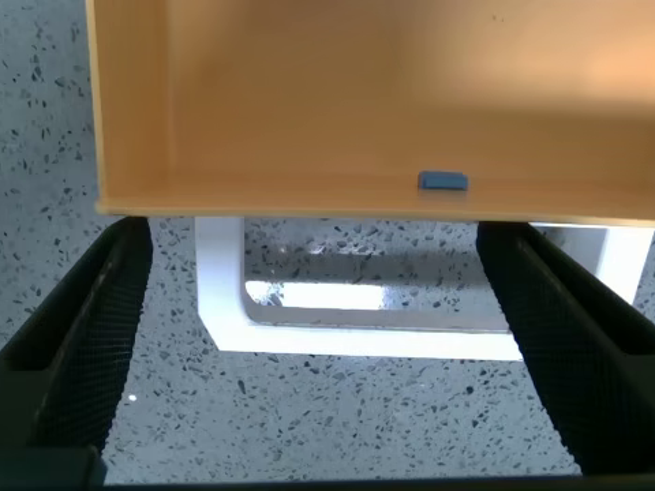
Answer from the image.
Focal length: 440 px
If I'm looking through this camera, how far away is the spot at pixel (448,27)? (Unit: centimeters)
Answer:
It's 14.5cm away.
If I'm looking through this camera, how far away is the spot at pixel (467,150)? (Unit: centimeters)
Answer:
It's 15.1cm away.
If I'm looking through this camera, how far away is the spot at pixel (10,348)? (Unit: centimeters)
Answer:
It's 6.8cm away.
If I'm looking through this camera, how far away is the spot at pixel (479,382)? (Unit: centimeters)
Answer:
It's 21.2cm away.
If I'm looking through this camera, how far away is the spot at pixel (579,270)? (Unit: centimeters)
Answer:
It's 9.5cm away.
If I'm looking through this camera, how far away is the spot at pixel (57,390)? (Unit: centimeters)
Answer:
It's 6.5cm away.
